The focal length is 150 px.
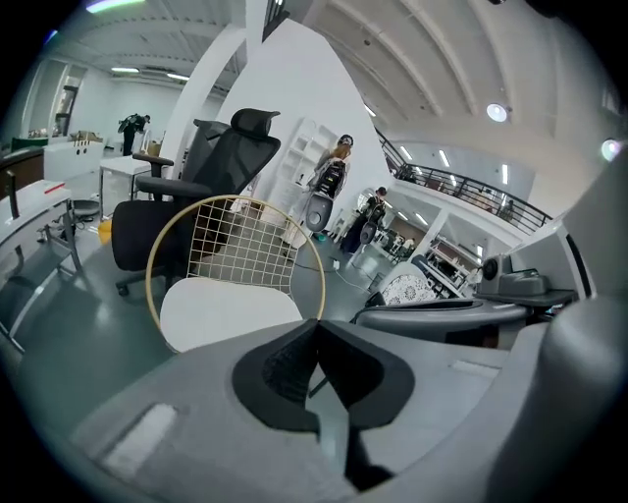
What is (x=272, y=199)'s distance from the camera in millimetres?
2254

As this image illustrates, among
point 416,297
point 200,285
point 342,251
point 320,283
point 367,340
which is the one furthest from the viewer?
point 342,251

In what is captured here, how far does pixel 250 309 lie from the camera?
410 millimetres

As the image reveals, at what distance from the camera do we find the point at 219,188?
2.055ft

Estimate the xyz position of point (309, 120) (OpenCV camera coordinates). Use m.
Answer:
(-0.106, -2.170, 2.038)

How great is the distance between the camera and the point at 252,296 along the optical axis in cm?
46.5

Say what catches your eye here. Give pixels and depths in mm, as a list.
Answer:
- cushion (226,309): 362 mm

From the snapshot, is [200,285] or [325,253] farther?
[325,253]

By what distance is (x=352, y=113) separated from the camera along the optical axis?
218.4 cm

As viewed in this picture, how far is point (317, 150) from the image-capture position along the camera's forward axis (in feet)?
7.731

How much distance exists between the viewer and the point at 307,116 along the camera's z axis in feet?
6.574

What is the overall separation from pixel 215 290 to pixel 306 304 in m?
0.929

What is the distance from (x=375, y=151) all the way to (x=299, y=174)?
73.11 inches

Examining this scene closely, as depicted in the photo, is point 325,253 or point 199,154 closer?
point 199,154

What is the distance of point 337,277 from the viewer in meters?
1.918

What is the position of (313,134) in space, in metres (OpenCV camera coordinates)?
(-0.041, -1.988, 2.190)

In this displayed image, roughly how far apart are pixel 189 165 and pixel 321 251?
203.6 centimetres

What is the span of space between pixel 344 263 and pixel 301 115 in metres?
2.644
